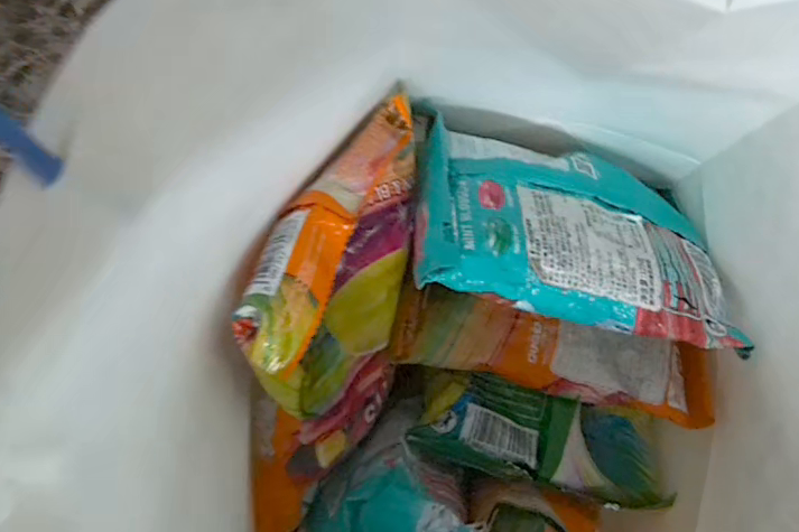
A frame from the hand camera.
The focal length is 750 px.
**From end to end, how long is the green packet @ x=508, y=430 (inches)? A rough figure will do. Leave out the unit.**
4

**Estimate the distance between the camera and the green packet @ x=508, y=430. Measure in inches. A rough figure will do. Leave out the unit.**
13

**Quick one: depth of the teal snack packet @ x=553, y=234 (inches)? A rough figure will do. Leave out the unit.**
11

